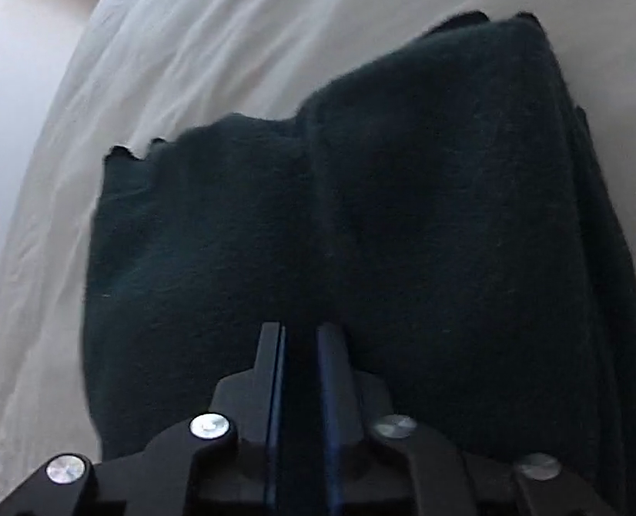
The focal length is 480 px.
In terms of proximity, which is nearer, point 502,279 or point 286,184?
point 502,279

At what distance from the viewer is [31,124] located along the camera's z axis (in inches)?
55.32

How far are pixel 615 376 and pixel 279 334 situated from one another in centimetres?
8.2

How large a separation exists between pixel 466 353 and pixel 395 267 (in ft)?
0.097

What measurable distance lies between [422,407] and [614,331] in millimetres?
48

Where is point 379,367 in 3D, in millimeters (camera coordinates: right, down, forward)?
(15, 27, 111)

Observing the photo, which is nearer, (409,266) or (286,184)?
(409,266)

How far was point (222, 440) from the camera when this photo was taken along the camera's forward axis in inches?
2.97

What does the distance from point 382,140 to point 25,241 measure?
0.563m

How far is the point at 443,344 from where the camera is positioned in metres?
0.103

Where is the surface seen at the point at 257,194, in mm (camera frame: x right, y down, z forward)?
(-19, -20, 151)

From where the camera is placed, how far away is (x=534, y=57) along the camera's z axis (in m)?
0.108

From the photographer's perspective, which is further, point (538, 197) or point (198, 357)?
point (198, 357)

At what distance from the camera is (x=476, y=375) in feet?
0.320

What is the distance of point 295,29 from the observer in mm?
239

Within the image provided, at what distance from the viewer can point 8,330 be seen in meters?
0.465

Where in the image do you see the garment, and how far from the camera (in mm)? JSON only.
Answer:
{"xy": [453, 219], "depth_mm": 111}

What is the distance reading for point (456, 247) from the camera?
0.109m
